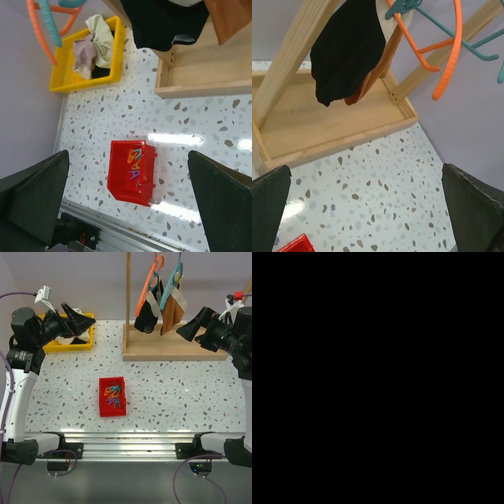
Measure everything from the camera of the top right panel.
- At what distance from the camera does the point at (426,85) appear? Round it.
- 38 in
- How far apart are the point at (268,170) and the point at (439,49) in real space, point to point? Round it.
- 24 in
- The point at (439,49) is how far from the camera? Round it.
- 32 in
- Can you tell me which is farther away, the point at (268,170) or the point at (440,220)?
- the point at (440,220)
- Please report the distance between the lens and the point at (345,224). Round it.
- 24 in
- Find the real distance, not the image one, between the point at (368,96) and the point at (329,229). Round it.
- 18 in
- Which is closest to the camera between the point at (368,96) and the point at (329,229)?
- the point at (329,229)
